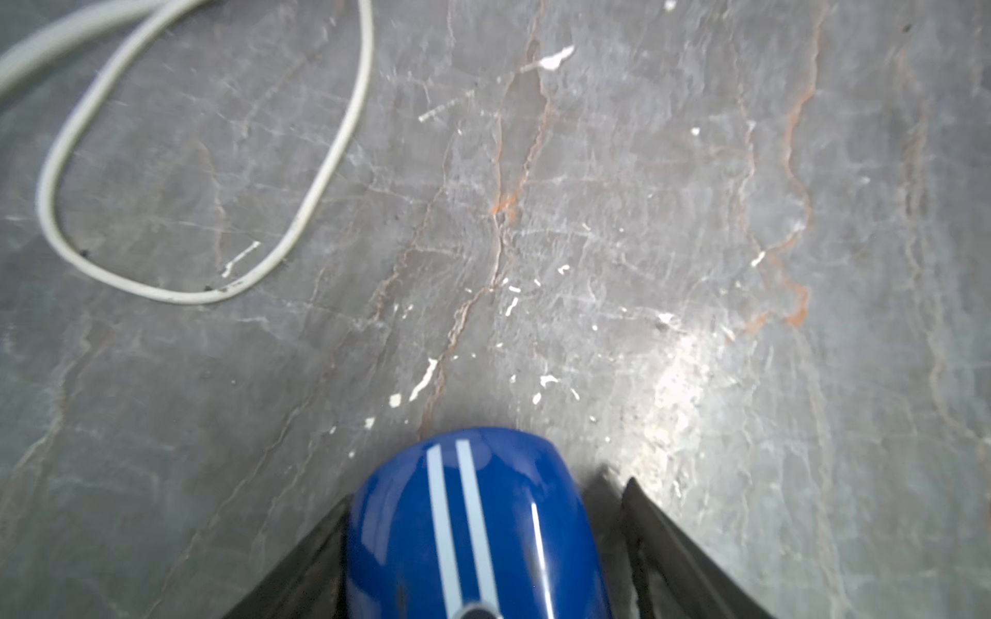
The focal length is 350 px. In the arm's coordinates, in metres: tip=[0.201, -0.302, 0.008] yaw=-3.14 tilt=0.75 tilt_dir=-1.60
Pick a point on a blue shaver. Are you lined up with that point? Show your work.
Blue shaver: at (472, 536)
Going straight down, the gripper lands at: (493, 508)
Offset right in the image: about -0.005 m
Offset up in the image: about 0.001 m
Image right, in the arm's axes = (cos(yaw), sin(yaw)) = (cos(-3.14), sin(-3.14)) = (-1.000, -0.002)
Image up, in the arm's axes = (-sin(yaw), cos(yaw)) = (0.002, -1.000)
Move = offset right * image right + offset up * image up = -0.005 * (-1.000, -0.002) + 0.001 * (0.002, -1.000) = (0.005, -0.001) m
Target = tip + move = (0.201, -0.302) + (0.005, -0.001) = (0.206, -0.303) m
Distance to move = sqrt(0.005^2 + (-0.001)^2) = 0.005 m
Lined up (within 0.02 m)? 0.005 < 0.02, so yes
